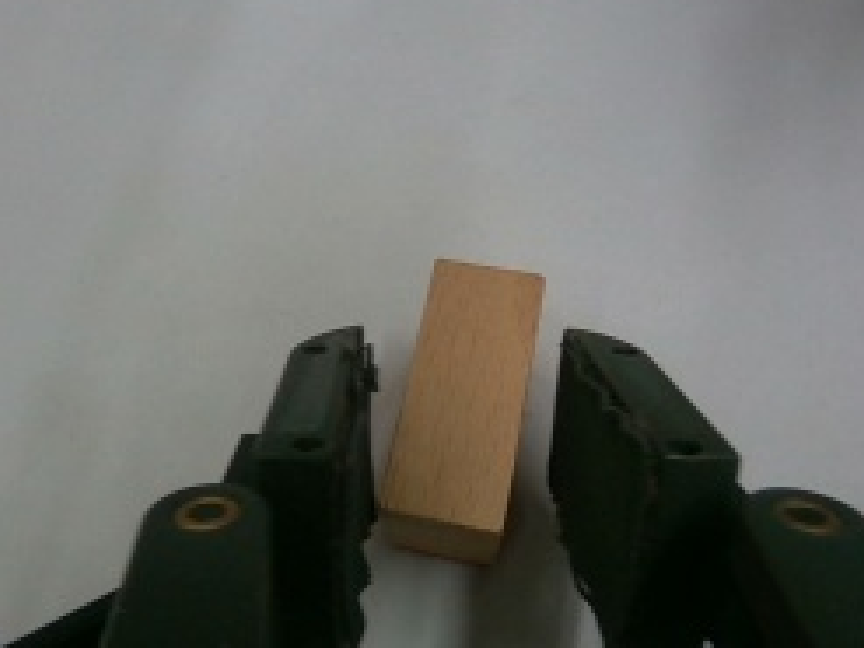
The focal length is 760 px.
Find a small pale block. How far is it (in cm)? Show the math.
Position in the image: (463, 408)
Opposite edges: (403, 401), (521, 421)
Span in the image = sqrt((521 - 403)**2 + (421 - 401)**2) = 120 px
Real span ~ 1.5 cm
Distance = focal length * real span / span in the image = 760 * 1.5 / 120 = 9.5 cm
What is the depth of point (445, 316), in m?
0.100
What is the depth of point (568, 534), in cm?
9.6
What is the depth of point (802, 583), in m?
0.061
